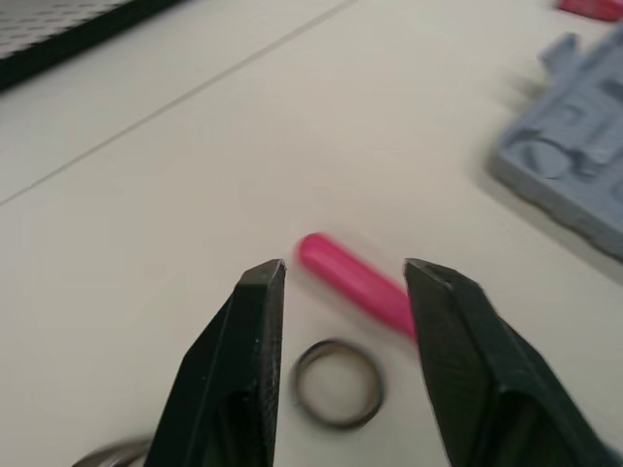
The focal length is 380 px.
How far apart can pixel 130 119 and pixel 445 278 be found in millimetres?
268

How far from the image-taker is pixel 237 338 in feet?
0.216

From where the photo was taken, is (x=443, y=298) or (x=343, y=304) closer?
(x=443, y=298)

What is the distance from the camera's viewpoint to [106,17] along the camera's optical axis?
0.305 meters

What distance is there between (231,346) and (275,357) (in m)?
0.017

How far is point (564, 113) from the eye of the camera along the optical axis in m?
0.263

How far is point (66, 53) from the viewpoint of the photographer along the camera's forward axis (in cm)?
29.3

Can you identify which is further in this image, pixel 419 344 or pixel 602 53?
pixel 602 53

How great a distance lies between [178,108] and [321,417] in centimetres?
23.1

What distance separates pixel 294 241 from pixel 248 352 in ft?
0.526

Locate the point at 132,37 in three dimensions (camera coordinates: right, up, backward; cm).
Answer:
(-15.4, 16.8, -32.1)

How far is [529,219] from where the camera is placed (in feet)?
0.750

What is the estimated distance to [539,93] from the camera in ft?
0.931

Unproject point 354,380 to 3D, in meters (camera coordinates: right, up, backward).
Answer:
(0.019, -0.069, -0.182)

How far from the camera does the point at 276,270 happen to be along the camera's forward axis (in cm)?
8.8

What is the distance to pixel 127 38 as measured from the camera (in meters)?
0.319

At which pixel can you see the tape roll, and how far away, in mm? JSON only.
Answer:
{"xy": [338, 383], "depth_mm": 181}

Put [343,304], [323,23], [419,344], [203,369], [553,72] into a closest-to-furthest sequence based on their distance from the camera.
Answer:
1. [203,369]
2. [419,344]
3. [343,304]
4. [553,72]
5. [323,23]
